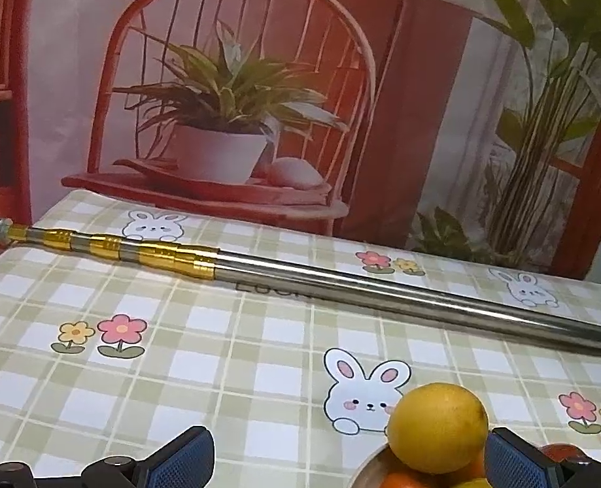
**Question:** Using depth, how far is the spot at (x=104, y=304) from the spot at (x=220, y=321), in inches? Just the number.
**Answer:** 4.2

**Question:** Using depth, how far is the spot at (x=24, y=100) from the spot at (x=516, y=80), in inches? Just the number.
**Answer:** 30.0

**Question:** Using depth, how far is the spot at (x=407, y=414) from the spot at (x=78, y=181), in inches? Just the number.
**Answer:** 26.4

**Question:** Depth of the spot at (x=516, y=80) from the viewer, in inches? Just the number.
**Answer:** 27.2

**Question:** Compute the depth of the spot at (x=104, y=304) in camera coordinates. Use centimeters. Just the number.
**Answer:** 41.0

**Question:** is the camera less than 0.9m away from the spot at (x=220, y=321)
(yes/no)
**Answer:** yes

